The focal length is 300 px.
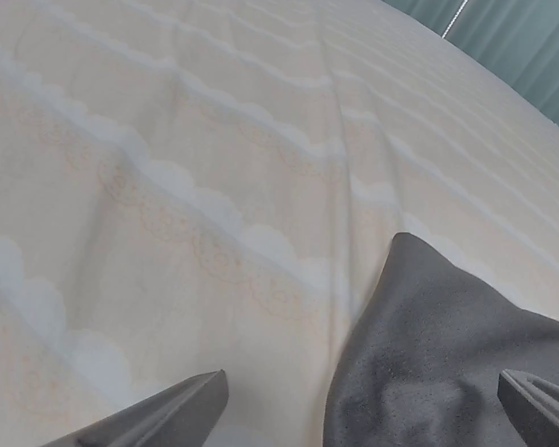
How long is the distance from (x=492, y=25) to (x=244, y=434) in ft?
5.23

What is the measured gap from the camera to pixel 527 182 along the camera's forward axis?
0.912ft

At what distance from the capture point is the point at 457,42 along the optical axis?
3.573 feet

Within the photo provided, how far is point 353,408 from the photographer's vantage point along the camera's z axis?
9.1 cm

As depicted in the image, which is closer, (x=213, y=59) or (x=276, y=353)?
(x=276, y=353)

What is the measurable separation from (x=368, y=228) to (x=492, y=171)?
21.5cm

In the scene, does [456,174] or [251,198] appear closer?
[251,198]

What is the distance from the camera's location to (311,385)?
0.316 feet

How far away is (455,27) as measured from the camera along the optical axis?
3.458 ft

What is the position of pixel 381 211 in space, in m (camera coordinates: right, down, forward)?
(0.056, -0.007, 0.159)

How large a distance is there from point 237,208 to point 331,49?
11.13 inches

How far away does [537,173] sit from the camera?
1.027ft

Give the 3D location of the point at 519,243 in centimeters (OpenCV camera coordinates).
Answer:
(19.2, 1.5, 18.8)

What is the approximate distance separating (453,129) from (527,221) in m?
0.14

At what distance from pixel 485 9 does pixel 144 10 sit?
142.6 centimetres

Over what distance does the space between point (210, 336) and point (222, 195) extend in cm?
6.3

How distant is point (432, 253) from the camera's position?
143mm

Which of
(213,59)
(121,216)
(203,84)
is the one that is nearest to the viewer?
(121,216)

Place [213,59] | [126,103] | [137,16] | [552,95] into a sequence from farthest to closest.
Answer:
1. [552,95]
2. [137,16]
3. [213,59]
4. [126,103]

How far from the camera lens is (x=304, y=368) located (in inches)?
3.93

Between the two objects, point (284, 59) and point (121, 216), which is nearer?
point (121, 216)

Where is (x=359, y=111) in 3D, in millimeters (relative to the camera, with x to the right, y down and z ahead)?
(62, -93, 230)

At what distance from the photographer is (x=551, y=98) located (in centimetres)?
95.2
